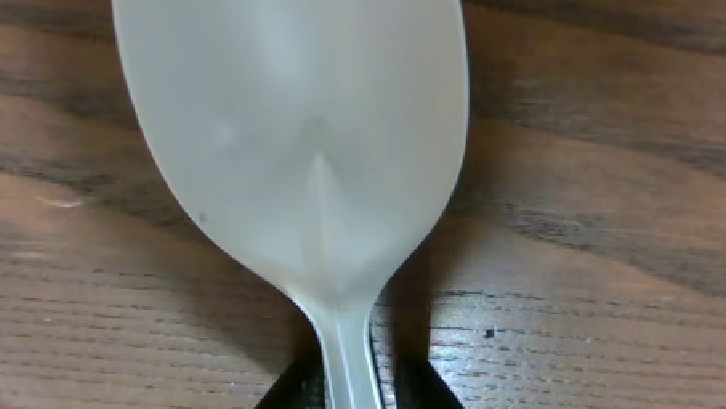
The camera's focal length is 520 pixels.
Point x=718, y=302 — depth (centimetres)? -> I'd estimate 8.8 cm.
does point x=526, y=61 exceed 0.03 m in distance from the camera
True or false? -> True.
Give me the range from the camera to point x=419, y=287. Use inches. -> 3.4 in from the camera.
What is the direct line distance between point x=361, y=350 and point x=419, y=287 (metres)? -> They're about 0.014 m apart.
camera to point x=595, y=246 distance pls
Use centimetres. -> Its depth is about 8.2 cm.
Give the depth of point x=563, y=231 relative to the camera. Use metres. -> 0.081 m from the camera.
